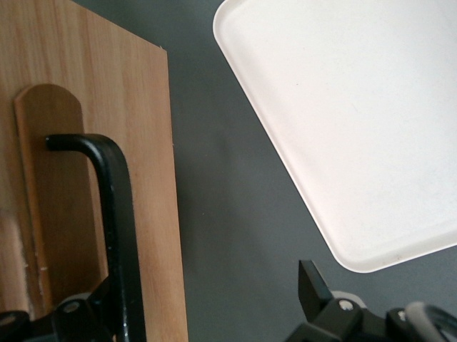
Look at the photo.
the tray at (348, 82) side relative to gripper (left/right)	right
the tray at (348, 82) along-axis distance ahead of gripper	0.18 metres
